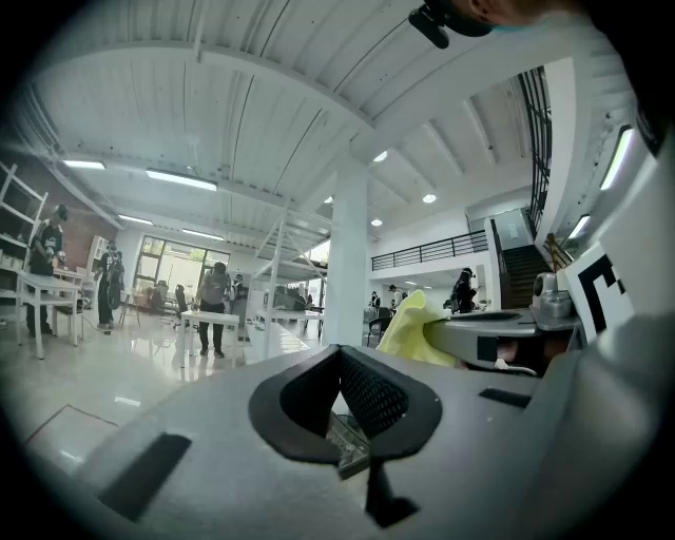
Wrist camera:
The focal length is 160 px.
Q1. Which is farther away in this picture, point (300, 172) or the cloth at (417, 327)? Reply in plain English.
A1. In this photo, of point (300, 172) and the cloth at (417, 327), the more distant one is point (300, 172).

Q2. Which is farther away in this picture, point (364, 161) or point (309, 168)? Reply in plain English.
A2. In this photo, of point (364, 161) and point (309, 168), the more distant one is point (309, 168).

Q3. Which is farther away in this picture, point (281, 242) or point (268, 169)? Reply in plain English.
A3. In this photo, of point (281, 242) and point (268, 169), the more distant one is point (268, 169).

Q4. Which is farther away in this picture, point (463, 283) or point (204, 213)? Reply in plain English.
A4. In this photo, of point (463, 283) and point (204, 213), the more distant one is point (204, 213).

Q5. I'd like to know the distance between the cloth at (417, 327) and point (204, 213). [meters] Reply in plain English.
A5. The direct distance between the cloth at (417, 327) and point (204, 213) works out to 4.78 m.

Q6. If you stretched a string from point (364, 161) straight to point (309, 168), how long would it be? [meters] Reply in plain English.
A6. The distance of point (364, 161) from point (309, 168) is about 0.87 m.

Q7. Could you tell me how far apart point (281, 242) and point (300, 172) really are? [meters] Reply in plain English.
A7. The estimated distance from point (300, 172) to point (281, 242) is 1.53 m.

